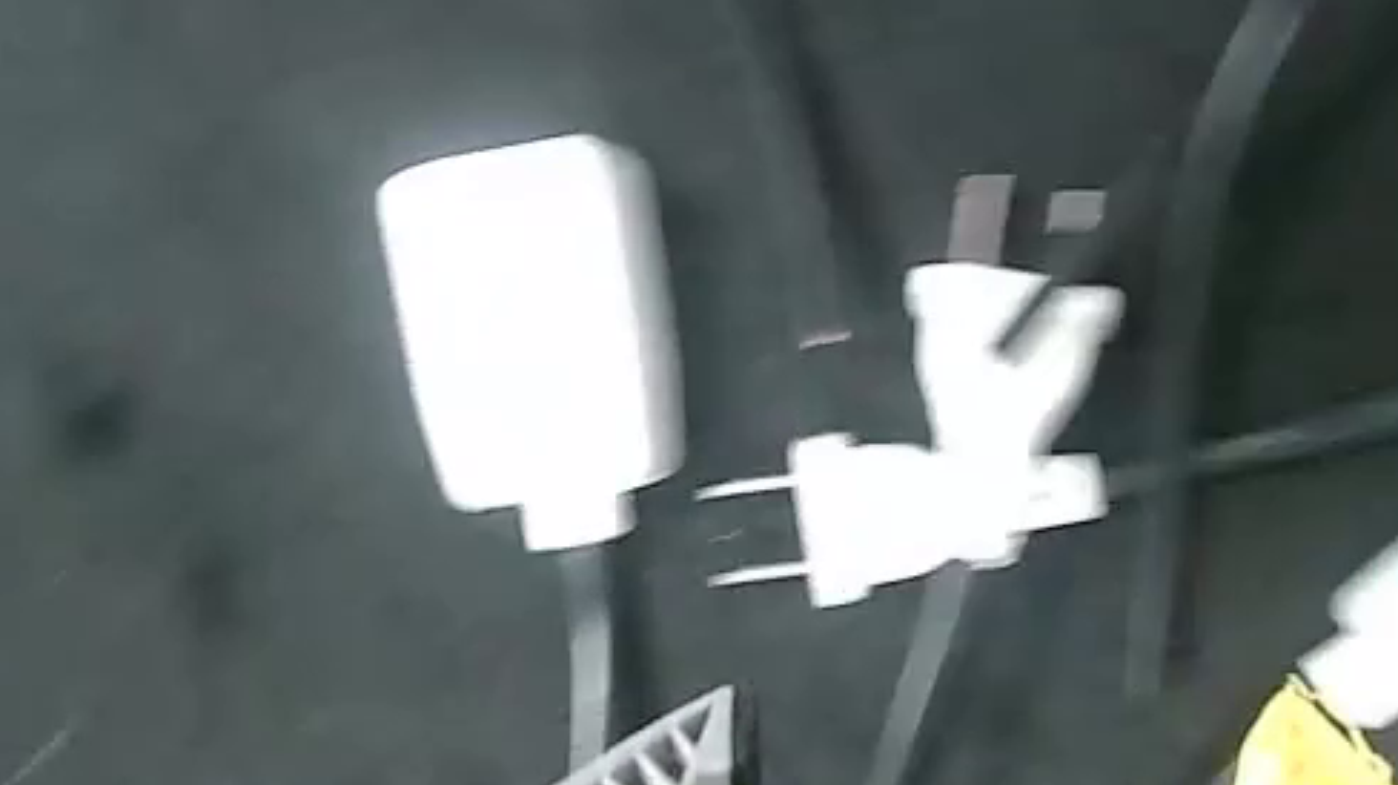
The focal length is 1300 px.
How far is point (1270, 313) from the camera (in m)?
0.180
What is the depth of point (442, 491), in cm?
21.1
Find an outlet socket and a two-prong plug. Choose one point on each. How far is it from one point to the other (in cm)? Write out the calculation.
Outlet socket: pixel (534, 333), depth ≈ 18.5 cm
Two-prong plug: pixel (903, 505), depth ≈ 18.5 cm
Gap in the image plane ≈ 5.8 cm
Depth gap = 18.5 - 18.5 = 0.0 cm
Straight-line distance = sqrt(gap in the image plane^2 + depth gap^2) = sqrt(5.8^2 + 0.0^2) = 5.8 cm
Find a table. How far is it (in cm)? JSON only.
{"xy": [161, 723], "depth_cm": 22.6}
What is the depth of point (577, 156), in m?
0.181
